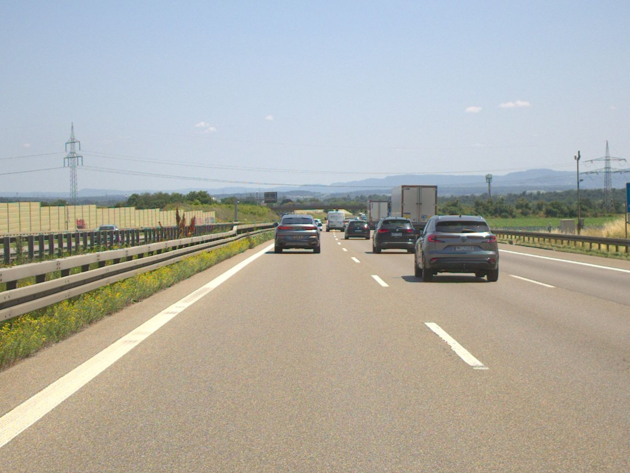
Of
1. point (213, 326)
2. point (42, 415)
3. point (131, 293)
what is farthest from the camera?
point (131, 293)

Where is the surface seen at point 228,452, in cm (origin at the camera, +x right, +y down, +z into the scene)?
(-55, 137, 925)

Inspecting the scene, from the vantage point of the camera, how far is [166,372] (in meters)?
14.0

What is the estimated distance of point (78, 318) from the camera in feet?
60.2

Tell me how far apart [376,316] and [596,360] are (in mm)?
6525

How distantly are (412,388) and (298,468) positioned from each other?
4.21 metres

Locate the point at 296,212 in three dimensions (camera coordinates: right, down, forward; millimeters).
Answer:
(-788, -966, 60575)

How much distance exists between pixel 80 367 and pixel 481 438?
220 inches

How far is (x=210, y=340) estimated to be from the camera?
1765cm

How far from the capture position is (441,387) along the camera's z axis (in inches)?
512

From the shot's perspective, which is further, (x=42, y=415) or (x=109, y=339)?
(x=109, y=339)

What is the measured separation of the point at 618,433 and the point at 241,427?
2.69m

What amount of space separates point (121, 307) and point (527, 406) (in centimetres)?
1151

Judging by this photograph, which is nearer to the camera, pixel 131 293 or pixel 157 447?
pixel 157 447

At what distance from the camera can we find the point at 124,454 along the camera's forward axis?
919 cm

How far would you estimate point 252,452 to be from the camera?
9.30m

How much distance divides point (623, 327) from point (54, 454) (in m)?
12.1

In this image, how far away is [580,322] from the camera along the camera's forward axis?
20.8 meters

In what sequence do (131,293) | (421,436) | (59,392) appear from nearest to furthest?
(421,436), (59,392), (131,293)

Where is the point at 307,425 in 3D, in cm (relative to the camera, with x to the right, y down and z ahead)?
(-5, 135, 1047)

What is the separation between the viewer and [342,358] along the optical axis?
50.3 feet

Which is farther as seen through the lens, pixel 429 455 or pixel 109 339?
pixel 109 339

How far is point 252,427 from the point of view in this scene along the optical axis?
10.4 meters
